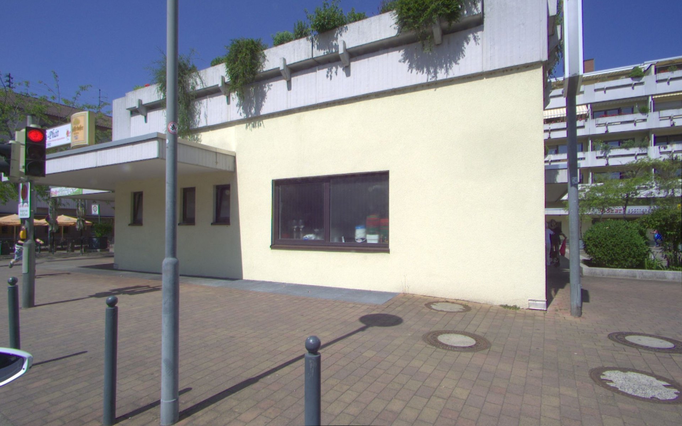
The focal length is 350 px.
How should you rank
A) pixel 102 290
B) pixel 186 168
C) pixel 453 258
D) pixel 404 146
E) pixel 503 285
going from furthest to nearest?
1. pixel 186 168
2. pixel 102 290
3. pixel 404 146
4. pixel 453 258
5. pixel 503 285

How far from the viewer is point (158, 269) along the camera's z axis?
10.1 meters

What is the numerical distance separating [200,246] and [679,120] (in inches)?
1432

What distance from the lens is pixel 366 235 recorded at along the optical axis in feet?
24.1

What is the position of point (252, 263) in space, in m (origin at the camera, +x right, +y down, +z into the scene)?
(-2.17, 1.03, 8.50)

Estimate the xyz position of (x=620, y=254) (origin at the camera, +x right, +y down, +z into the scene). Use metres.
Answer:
(7.88, 0.93, 9.84)

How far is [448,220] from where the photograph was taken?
635cm

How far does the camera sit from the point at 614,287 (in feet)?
26.8

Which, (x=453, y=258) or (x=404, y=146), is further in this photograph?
(x=404, y=146)

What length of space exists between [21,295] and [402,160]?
311 inches

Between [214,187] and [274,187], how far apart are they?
1786mm

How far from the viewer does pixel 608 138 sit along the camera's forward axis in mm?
30864

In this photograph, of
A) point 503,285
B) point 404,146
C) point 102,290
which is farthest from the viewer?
point 102,290

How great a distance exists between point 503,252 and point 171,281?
727 centimetres

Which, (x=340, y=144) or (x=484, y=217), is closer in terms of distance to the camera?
(x=484, y=217)

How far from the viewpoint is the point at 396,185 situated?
6.80 metres

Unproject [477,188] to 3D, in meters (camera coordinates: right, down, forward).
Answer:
(2.39, -0.53, 6.15)

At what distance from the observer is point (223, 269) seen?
8.97 m

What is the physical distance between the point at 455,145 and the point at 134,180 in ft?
31.7

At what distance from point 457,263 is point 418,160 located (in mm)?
1969

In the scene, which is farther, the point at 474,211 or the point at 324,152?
the point at 324,152

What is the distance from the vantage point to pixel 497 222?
19.6 feet

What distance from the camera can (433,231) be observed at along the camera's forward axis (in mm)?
6479
